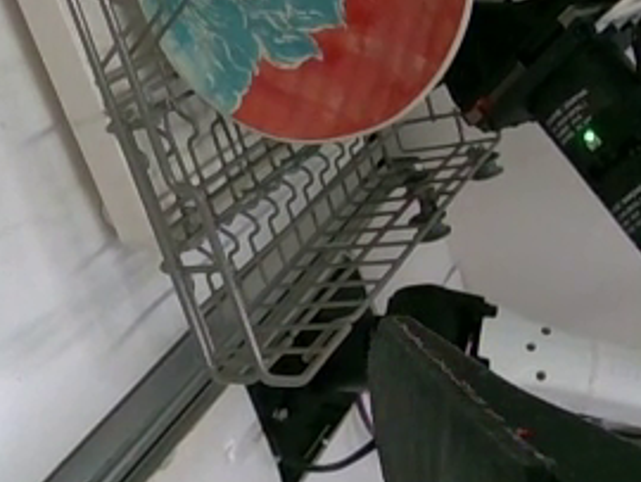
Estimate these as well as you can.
- the surface at x=430, y=219 observed depth: 29.1 inches
- distance camera to the surface at x=150, y=222: 22.4 inches
- camera depth of the surface at x=5, y=454: 20.4 inches
- the surface at x=70, y=74 camera depth: 21.2 inches
- lens-to-surface at x=10, y=319 distance: 20.8 inches
- the surface at x=39, y=369 range from camera: 21.5 inches
- lens-to-surface at x=141, y=179 distance: 22.1 inches
